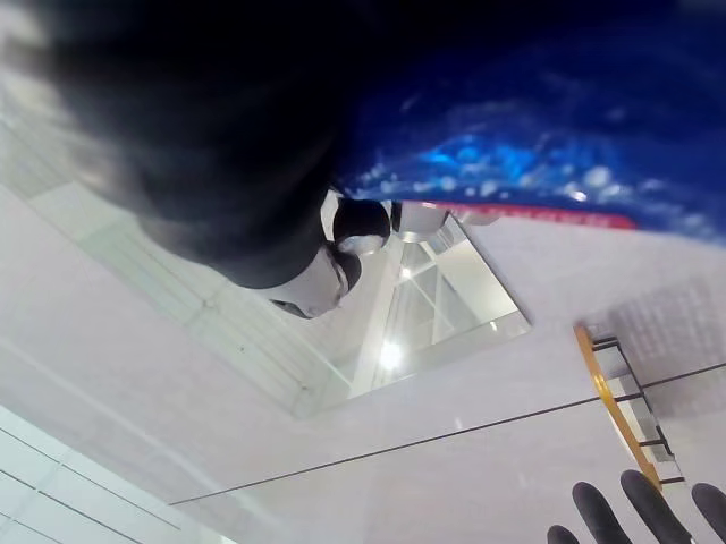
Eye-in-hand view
What's the distance from my viewpoint to the spot at pixel [258, 444]? Report lengths in cm. Roughly is fine. 106 centimeters
what depth is the spot at pixel [416, 221] at
Report lengths in cm. Roughly is fine. 11 centimeters
Verify: the spot at pixel [441, 205] has smaller depth from the camera than the spot at pixel [475, 219]. Answer yes or no. yes
What's the depth of the spot at pixel [101, 366] in this frame? Report lengths in cm. Roughly is fine. 103 centimeters
Depth of the spot at pixel [656, 379] from the viewer? Report lengths in cm. Roughly is fine. 58 centimeters
The spot at pixel [444, 303] — depth? Report lengths in cm. Roughly is fine. 59 centimeters
